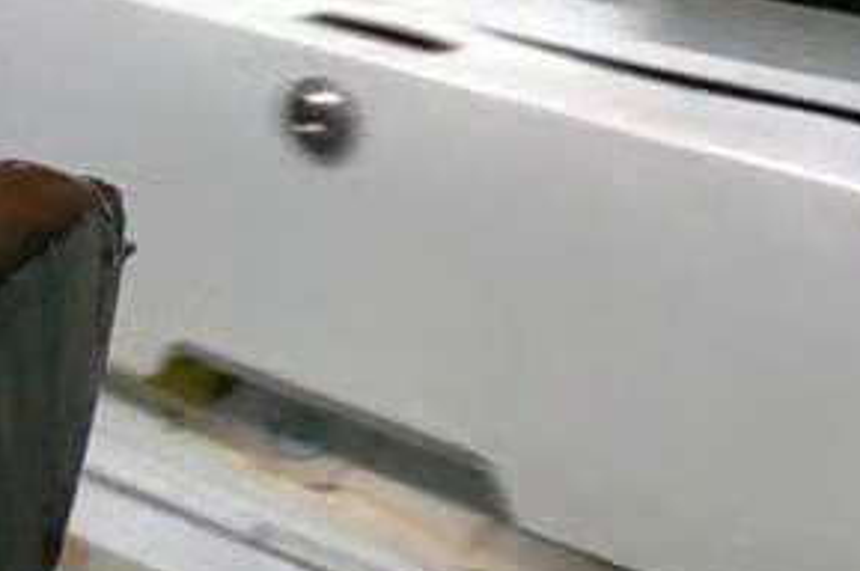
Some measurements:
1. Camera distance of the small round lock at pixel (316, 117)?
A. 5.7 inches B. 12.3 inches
B
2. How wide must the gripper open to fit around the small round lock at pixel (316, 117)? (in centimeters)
2.2 centimeters
